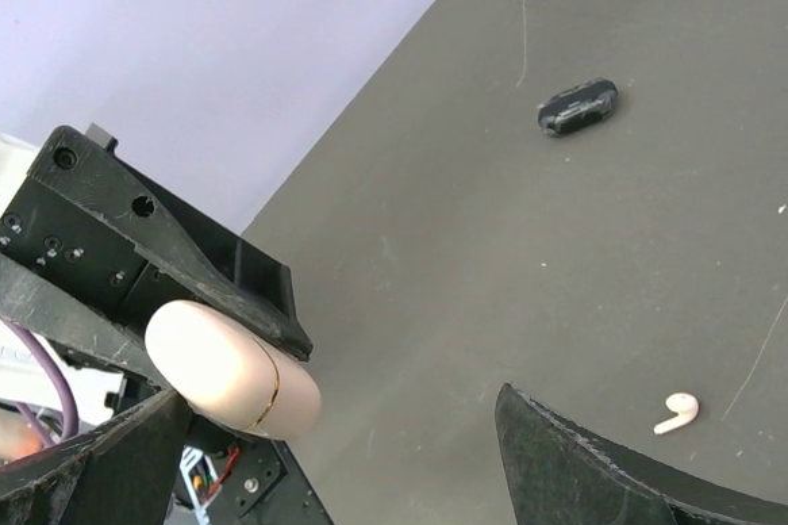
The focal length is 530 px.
- Quick one: lateral offset from the jaws to the white earbud at (681, 402)? Report lengths in cm.
- 21.3 centimetres right
- What advance is still needed to bring the fingertips level with the white earbud at (681, 402)? Report lengths in cm.
- 9.8 centimetres
